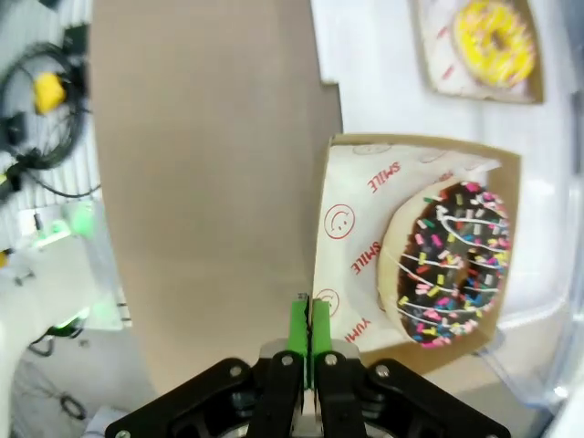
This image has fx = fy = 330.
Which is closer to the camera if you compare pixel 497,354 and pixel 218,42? pixel 218,42
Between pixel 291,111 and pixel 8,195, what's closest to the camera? Pixel 291,111 is closer.
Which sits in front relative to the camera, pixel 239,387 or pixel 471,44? It looks like pixel 239,387 is nearer.
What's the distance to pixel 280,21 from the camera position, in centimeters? 28.2 cm, roughly.
